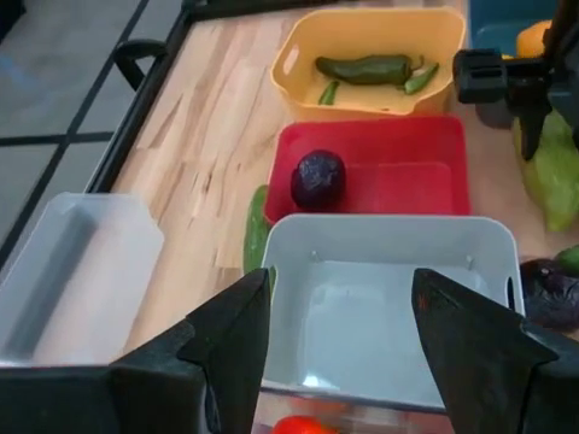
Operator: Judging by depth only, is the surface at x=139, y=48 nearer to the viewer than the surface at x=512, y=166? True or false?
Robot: False.
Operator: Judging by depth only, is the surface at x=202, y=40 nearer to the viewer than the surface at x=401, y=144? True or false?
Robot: False.
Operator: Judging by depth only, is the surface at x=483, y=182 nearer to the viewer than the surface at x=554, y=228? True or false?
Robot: False.
